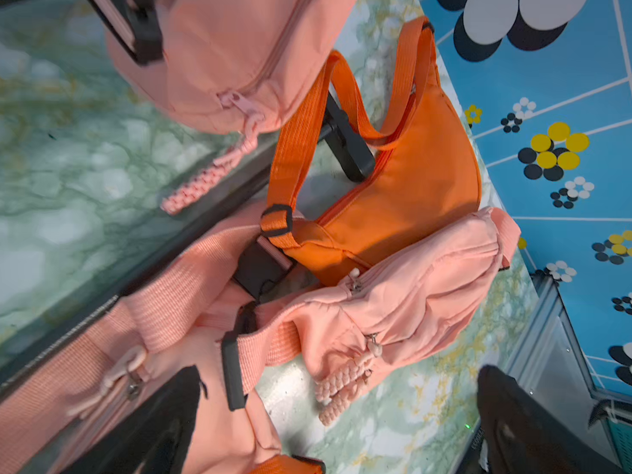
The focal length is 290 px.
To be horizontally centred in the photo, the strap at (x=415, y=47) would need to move left.
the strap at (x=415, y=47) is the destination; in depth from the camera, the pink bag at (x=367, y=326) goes farther
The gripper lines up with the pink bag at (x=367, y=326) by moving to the right.
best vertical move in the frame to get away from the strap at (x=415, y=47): down
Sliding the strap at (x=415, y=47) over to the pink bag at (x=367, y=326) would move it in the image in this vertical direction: down.
